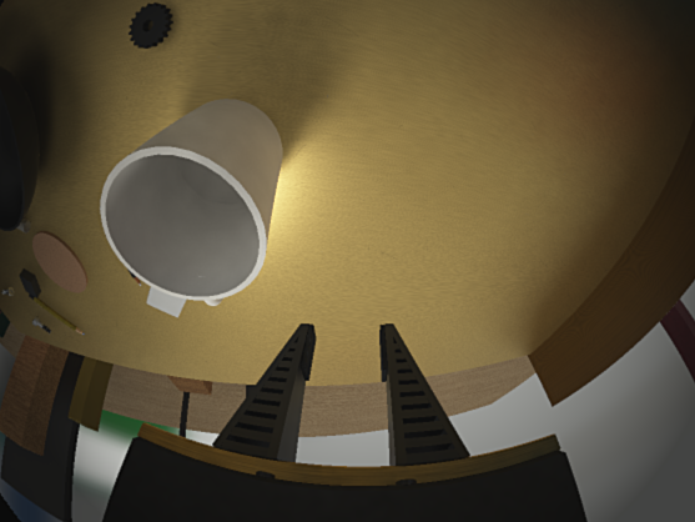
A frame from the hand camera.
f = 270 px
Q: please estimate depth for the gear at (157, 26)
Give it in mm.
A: approximately 90 millimetres
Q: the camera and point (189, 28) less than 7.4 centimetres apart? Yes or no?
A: no
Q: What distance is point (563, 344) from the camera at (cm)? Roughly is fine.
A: approximately 49 centimetres
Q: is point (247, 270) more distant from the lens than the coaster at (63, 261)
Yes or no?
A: no
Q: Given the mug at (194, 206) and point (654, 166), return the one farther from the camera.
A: point (654, 166)
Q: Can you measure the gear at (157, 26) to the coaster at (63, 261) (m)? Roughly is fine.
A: approximately 0.28 metres
